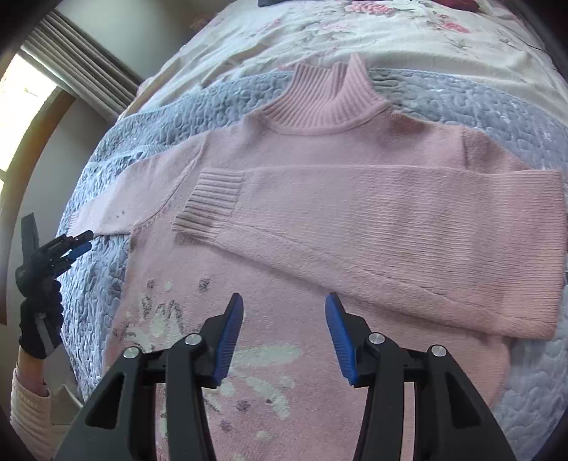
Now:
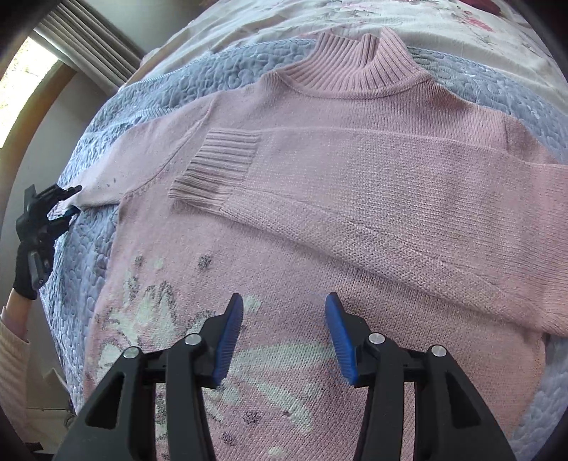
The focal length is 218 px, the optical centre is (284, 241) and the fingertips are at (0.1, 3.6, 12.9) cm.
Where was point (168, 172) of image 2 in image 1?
[170, 208]
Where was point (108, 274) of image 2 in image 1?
[123, 295]
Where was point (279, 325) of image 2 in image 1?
[260, 331]
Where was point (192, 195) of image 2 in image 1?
[191, 229]
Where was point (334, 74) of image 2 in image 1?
[307, 109]
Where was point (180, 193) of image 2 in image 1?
[181, 227]
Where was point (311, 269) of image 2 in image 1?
[283, 288]
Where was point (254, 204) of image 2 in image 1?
[239, 237]
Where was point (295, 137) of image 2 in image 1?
[270, 176]
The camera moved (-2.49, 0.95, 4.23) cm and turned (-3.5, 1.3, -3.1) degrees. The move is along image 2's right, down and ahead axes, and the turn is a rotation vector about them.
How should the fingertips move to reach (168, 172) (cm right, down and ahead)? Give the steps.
In image 1: (170, 208)
Lens distortion: too large to triangulate
Depth by eye: about 22.0 cm
Right of the camera: about -13.5 cm
Down from the camera: about -8.0 cm
From the fingertips = (right, down, depth) - fingertips = (-13.5, -8.0, 22.0) - (0.1, 3.6, 12.9) = (-13.6, -11.6, 9.1) cm
Would closing now pinch that exact spot? no
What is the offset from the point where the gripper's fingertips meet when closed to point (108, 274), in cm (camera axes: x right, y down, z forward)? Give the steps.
In image 1: (123, 295)
Lens distortion: too large to triangulate
Depth by eye: about 20.1 cm
Right of the camera: about -21.7 cm
Down from the camera: about 4.1 cm
From the fingertips = (right, down, depth) - fingertips = (-21.7, 4.1, 20.1) - (0.1, 3.6, 12.9) = (-21.8, 0.5, 7.2) cm
Would closing now pinch that exact spot? no
